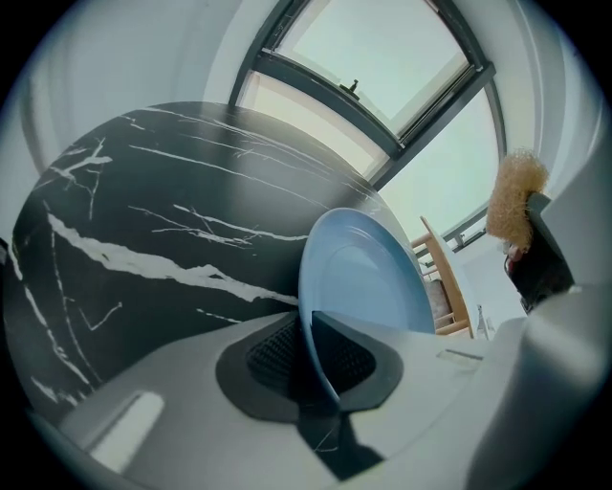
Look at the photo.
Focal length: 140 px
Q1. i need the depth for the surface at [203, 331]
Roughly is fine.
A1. Approximately 8cm.

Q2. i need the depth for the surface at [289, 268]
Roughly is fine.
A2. Approximately 14cm.

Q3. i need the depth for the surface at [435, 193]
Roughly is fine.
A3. Approximately 97cm.

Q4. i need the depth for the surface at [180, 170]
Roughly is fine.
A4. Approximately 13cm.

